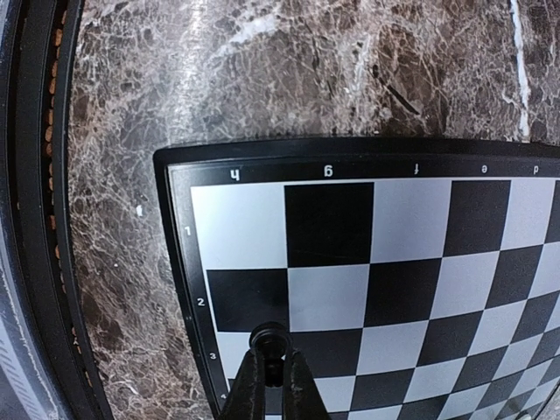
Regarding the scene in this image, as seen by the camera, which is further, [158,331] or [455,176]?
[158,331]

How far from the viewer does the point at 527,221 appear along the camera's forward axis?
101mm

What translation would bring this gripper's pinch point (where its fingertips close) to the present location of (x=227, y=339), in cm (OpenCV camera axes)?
(-2.0, 0.5, 2.9)

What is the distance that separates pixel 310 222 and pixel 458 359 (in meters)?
0.12

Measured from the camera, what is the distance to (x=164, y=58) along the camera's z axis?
104mm

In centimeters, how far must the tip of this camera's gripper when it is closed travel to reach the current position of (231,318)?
3.2

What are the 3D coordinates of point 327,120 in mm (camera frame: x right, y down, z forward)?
(21, -35, 110)

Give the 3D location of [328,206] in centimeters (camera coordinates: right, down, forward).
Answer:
(2.0, -0.1, 10.3)

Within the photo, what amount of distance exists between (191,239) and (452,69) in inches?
5.00

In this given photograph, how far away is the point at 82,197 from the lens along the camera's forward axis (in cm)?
12.4

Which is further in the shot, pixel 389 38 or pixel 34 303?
pixel 34 303

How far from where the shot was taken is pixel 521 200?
0.321 feet

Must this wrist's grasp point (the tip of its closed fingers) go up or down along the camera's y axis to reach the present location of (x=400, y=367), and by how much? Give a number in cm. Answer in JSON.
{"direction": "down", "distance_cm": 2.5}

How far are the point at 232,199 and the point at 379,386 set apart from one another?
120 mm

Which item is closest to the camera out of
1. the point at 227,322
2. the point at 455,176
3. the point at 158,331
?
the point at 455,176

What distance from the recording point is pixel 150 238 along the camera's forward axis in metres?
0.13

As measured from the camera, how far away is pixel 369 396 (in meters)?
0.13

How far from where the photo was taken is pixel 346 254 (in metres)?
0.11

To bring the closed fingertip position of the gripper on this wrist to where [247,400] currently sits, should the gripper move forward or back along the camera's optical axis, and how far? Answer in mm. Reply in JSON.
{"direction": "back", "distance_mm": 30}

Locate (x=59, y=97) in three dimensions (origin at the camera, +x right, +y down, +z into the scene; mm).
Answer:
(-99, -53, 109)

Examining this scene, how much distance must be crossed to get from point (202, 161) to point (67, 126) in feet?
0.25

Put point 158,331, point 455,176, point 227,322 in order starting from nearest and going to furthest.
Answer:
point 455,176 < point 227,322 < point 158,331

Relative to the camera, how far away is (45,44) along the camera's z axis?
0.331ft

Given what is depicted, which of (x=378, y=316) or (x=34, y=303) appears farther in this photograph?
(x=34, y=303)

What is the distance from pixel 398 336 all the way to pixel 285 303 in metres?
0.06

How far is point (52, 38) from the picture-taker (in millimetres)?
102
